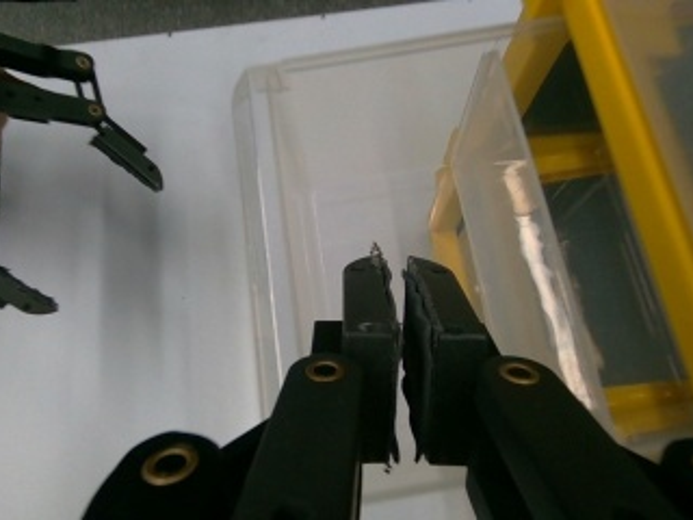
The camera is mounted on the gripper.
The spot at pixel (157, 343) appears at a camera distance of 13 inches.
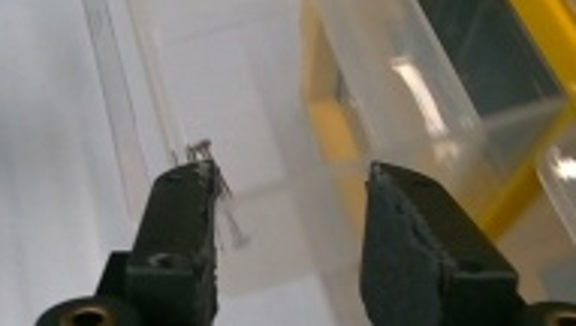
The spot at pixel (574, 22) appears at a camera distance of 6 inches.
